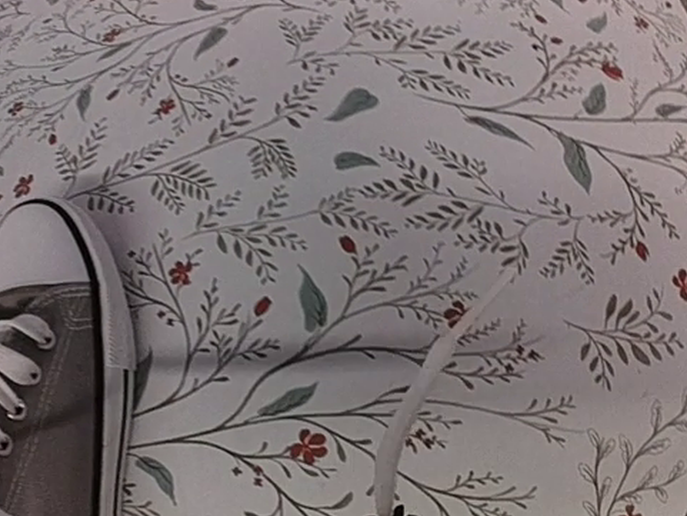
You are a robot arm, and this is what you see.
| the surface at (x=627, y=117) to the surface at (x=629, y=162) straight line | 0.04 meters |
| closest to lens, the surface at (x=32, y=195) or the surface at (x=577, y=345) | The surface at (x=577, y=345) |
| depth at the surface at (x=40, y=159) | 0.28 meters |
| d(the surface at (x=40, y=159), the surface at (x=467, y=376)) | 0.29 meters |
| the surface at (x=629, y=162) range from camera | 0.24 meters |
